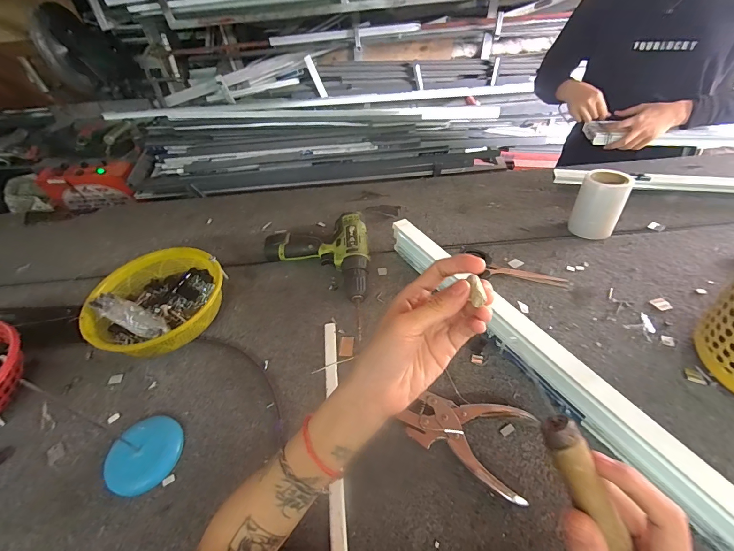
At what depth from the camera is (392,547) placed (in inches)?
13.26

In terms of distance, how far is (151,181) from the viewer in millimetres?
1541

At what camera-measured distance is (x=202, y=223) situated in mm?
760

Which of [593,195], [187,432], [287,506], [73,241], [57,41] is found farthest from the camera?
[57,41]

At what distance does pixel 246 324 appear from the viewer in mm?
543

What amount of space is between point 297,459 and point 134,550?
0.239 meters

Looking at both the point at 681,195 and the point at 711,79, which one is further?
the point at 711,79

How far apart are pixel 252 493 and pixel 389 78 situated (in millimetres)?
1839

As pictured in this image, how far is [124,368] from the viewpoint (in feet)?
1.620

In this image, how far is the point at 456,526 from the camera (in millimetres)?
345

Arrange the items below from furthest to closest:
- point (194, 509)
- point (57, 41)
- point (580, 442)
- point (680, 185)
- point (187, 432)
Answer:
point (57, 41) → point (680, 185) → point (187, 432) → point (194, 509) → point (580, 442)

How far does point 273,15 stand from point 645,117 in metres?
1.258

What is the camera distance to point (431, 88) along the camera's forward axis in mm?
1699

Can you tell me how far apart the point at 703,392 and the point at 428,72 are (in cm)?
171.5

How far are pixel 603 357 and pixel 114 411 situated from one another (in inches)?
25.80

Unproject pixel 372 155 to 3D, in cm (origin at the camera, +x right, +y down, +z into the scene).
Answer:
(2.4, -50.7, 142.3)

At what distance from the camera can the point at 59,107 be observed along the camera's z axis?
1.627 m

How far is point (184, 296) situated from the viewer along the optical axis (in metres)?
0.558

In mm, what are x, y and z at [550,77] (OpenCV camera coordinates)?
(579, -623, 1058)

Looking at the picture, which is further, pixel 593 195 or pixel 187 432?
pixel 593 195

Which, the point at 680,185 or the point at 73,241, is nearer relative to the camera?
the point at 680,185

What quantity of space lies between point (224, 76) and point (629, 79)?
5.639 ft

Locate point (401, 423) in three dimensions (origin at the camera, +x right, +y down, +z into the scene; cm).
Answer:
(4.2, 17.9, 40.7)
